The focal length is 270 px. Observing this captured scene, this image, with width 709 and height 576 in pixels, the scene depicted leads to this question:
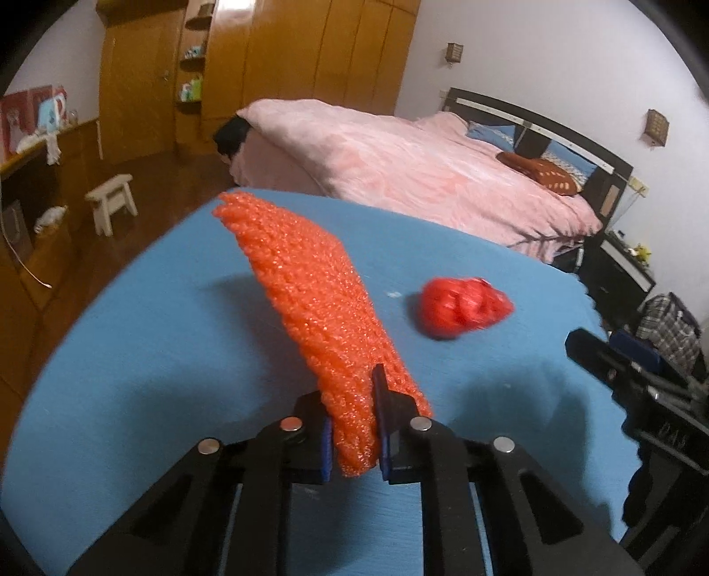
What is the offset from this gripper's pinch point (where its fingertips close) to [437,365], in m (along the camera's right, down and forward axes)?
(0.061, 0.012, 0.060)

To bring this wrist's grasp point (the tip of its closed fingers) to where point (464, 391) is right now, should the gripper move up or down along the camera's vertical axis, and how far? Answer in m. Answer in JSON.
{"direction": "down", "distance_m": 0.030}

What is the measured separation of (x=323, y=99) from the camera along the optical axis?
2370 millimetres

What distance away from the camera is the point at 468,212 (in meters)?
0.550

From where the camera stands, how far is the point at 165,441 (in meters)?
0.112

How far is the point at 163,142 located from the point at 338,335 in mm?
3451

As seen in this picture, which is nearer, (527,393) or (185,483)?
(185,483)

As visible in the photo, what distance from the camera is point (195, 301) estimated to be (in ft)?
0.631

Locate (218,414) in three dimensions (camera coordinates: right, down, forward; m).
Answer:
(-0.080, 0.066, 0.134)

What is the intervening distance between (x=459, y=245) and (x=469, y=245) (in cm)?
2.0

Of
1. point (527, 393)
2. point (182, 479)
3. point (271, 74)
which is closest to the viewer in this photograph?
point (182, 479)

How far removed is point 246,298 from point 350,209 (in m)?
0.207

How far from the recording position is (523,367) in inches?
7.91

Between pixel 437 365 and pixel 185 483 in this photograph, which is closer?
pixel 185 483

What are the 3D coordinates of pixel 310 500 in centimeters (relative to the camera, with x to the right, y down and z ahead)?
(-2.2, 10.2, 11.1)

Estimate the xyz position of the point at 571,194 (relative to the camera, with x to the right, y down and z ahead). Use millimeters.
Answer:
(1370, -676, 1206)

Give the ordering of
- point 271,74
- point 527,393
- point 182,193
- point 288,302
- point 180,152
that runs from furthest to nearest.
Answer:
point 180,152 > point 271,74 > point 182,193 > point 527,393 > point 288,302

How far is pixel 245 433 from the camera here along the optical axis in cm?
13.1

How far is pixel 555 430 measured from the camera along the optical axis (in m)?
0.156

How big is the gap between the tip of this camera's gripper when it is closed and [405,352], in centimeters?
7.4

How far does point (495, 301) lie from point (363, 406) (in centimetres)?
16.2

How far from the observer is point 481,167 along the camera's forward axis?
0.796m

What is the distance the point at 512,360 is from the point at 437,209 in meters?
0.374

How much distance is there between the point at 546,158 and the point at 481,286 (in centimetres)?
206.1

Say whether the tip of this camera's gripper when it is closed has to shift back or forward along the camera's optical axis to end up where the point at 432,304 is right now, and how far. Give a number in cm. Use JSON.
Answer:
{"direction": "forward", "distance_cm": 6.6}

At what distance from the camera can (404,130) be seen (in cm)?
117.2

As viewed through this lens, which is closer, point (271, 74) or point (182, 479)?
point (182, 479)
